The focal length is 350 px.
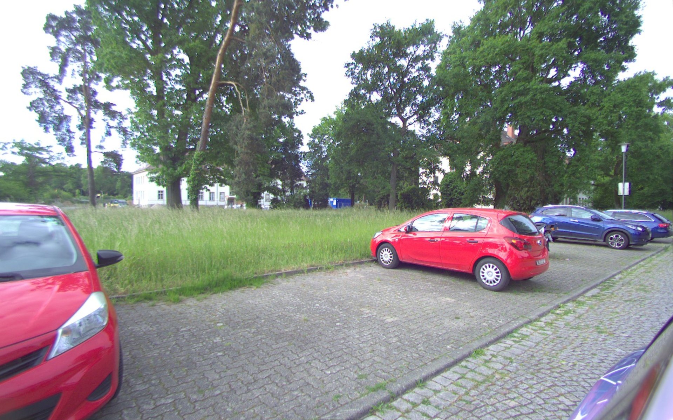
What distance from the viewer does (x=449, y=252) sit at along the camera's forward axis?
7.10 metres

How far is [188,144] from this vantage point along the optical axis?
2785 centimetres

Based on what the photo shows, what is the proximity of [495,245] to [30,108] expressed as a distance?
149ft

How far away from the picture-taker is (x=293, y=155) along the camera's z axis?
54.2m

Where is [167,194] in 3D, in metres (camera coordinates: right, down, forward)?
(-13.18, -0.90, 27.88)

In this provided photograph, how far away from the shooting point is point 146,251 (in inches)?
262

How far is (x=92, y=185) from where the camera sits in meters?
36.4

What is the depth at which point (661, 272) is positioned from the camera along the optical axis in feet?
27.0

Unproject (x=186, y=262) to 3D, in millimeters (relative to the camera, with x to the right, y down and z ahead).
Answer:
(-2740, 1019, 6547)

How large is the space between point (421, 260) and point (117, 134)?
40690mm

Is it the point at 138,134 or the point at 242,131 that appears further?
the point at 138,134

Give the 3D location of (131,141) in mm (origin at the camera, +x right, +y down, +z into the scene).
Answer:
(-15928, -4971, 27700)

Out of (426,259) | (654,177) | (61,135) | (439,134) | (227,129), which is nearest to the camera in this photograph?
(426,259)

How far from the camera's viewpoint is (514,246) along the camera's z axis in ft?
20.4

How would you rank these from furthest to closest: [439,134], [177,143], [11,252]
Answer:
[439,134] → [177,143] → [11,252]

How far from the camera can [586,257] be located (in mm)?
10222

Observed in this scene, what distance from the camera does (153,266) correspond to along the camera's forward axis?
6.22 m

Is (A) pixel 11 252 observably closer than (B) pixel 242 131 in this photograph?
Yes

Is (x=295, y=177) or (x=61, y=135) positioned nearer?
(x=61, y=135)

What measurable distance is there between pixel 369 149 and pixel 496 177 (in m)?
12.3

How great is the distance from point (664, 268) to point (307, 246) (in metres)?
8.90

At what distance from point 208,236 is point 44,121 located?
4001 cm

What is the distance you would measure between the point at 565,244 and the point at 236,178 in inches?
706
